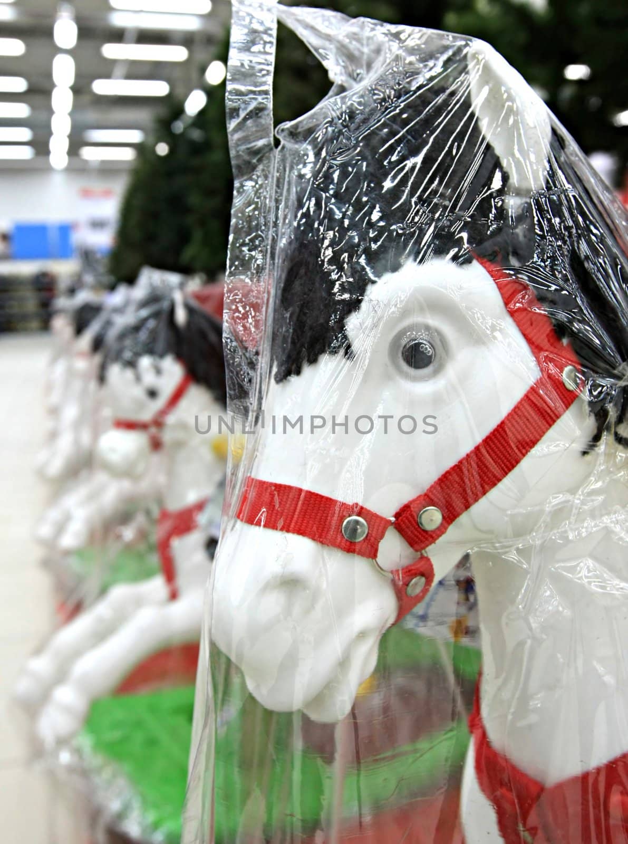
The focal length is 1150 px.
What's the distance to the white toy horse at 147,420 from the camera position in feet? Round it.
Around 4 feet.
